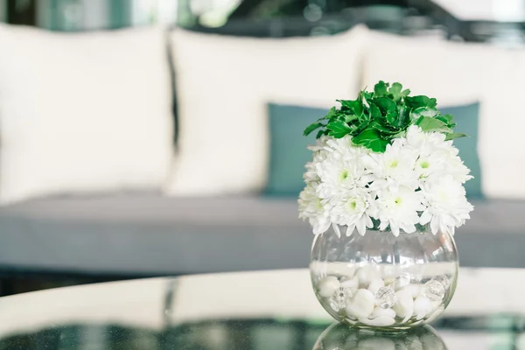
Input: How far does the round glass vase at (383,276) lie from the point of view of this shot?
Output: 1.22 metres
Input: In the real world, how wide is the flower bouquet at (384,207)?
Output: 0.19 metres
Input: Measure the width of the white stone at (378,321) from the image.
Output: 0.04 metres
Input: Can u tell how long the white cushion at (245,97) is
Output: 0.59 metres
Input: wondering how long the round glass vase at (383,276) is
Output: 0.16 metres
